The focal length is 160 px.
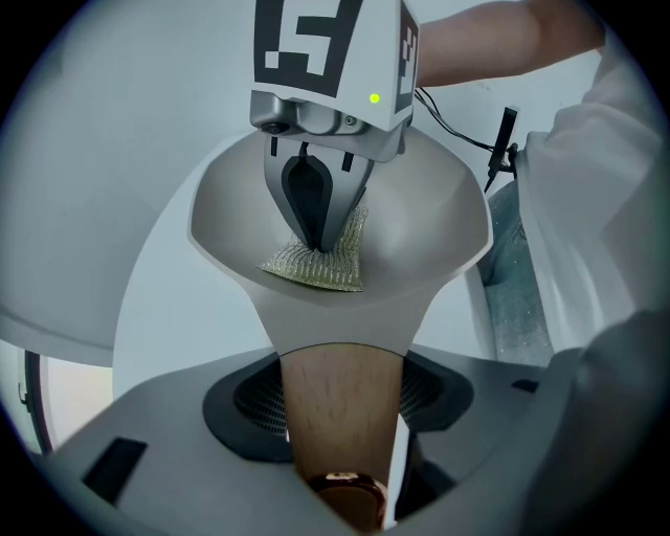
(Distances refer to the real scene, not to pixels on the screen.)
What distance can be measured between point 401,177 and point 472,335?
0.246 m

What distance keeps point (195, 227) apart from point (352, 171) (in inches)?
5.37

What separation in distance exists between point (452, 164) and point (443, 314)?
0.638 feet

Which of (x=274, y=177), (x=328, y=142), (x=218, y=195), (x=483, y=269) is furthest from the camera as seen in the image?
(x=483, y=269)

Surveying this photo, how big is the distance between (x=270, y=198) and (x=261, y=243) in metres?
0.085

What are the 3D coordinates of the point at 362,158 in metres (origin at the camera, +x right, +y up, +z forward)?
(0.017, 0.070, 0.089)

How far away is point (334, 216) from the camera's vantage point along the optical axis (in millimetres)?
129

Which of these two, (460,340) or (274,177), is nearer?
(274,177)

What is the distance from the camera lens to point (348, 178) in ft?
0.334

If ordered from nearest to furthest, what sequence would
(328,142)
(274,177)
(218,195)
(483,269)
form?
1. (328,142)
2. (274,177)
3. (218,195)
4. (483,269)

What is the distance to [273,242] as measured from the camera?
0.629 feet

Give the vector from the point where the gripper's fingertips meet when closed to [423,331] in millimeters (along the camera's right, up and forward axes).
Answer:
(94, -21, 52)

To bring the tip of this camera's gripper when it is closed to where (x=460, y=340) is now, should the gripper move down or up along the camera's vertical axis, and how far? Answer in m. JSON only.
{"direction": "down", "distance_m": 0.037}

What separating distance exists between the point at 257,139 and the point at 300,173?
15.1cm

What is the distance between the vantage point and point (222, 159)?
0.503 feet

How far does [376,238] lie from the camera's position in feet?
0.668

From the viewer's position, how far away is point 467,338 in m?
0.154

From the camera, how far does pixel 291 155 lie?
0.103 meters

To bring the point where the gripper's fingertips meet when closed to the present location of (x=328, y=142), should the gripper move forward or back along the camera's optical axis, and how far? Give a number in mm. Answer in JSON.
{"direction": "back", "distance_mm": 23}

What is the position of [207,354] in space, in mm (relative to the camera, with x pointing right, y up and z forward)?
(-162, -111, 152)

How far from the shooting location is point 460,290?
0.586 feet

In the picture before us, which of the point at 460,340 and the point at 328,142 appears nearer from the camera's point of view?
the point at 328,142

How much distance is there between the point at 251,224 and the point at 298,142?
0.412ft

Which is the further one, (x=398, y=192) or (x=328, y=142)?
(x=398, y=192)

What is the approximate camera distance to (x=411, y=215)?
20.6 cm

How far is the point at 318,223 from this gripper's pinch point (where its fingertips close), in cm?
10.2

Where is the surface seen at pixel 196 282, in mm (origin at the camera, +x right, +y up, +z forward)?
(-208, -23, 190)
